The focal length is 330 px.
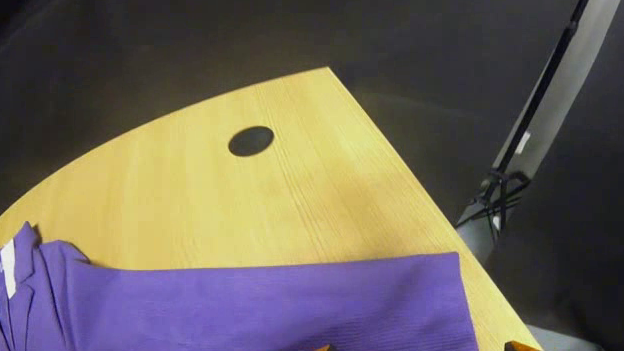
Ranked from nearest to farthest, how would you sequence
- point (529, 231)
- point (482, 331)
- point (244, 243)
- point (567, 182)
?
point (482, 331) → point (244, 243) → point (567, 182) → point (529, 231)

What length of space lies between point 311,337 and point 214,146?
26.3 cm

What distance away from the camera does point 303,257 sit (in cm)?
24.7

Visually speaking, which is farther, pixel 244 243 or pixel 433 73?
pixel 433 73

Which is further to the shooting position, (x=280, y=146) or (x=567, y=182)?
(x=567, y=182)

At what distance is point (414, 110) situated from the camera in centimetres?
54.0

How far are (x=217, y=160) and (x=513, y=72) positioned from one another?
1.718ft

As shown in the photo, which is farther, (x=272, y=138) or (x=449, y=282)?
(x=272, y=138)

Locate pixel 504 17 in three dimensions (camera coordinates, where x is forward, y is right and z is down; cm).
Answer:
(40.3, 28.2, -31.6)

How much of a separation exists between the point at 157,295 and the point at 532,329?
108.3 cm

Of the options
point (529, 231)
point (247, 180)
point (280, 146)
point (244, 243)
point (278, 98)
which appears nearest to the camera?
point (244, 243)

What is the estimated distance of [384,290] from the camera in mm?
214

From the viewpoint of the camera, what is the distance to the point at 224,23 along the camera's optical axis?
0.353 m

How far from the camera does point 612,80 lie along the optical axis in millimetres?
314

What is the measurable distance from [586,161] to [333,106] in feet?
1.487

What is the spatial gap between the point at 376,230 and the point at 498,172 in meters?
0.649

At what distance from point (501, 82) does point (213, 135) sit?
1.618ft

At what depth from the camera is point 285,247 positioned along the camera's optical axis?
25.6cm

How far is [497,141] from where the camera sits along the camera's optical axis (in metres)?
0.579

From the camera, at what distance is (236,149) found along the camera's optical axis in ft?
1.180

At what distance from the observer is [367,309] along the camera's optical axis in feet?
0.676

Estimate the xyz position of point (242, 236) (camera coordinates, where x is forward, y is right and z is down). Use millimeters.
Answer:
(270, -62, 57)

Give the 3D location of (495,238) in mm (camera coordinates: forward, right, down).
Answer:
(851, 560, 214)
